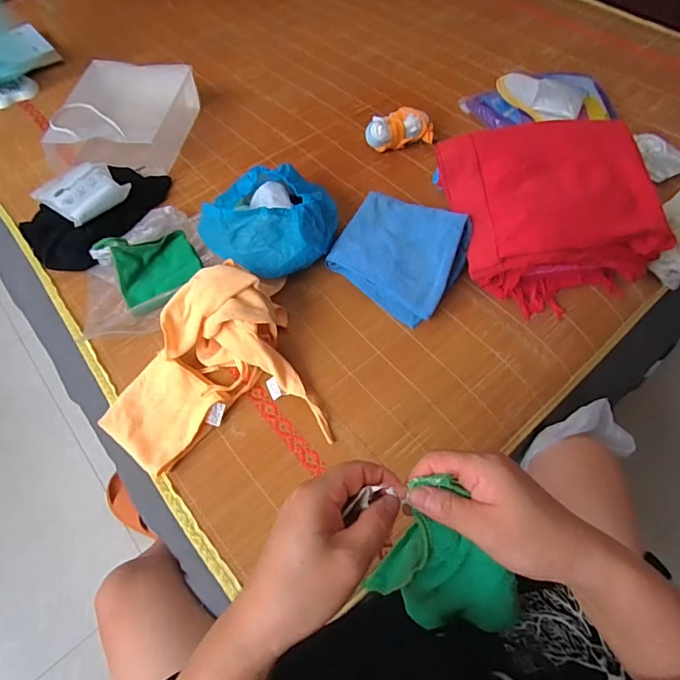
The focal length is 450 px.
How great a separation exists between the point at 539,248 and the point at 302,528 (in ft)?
1.545

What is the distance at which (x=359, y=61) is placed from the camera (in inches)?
41.02

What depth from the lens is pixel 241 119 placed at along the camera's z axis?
925 mm

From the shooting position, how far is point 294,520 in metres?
0.262

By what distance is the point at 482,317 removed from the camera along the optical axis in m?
0.640

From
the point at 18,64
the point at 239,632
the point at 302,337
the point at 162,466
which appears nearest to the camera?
the point at 239,632

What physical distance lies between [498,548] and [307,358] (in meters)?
0.371

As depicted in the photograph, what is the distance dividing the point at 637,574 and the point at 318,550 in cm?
19.4

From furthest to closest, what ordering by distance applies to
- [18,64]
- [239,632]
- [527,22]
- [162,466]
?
[527,22], [18,64], [162,466], [239,632]

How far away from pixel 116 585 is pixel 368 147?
79.4 centimetres

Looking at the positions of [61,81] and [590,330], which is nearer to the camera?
[590,330]

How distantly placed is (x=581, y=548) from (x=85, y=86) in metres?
1.036

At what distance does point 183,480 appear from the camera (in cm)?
53.0

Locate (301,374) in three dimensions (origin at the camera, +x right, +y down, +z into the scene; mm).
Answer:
(-51, 45, 585)

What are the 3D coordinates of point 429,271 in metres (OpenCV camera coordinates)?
(0.127, -0.097, 0.631)

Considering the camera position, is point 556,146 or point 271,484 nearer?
point 271,484

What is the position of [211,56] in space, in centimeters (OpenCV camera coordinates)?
(-30.8, -68.0, 107.0)

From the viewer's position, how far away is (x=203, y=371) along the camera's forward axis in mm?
589

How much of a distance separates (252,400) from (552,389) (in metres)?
0.403

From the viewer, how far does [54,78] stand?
3.385ft

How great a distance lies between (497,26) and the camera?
1.127 meters

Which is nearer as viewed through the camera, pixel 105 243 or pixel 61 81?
pixel 105 243

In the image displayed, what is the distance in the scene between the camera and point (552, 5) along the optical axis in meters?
1.159
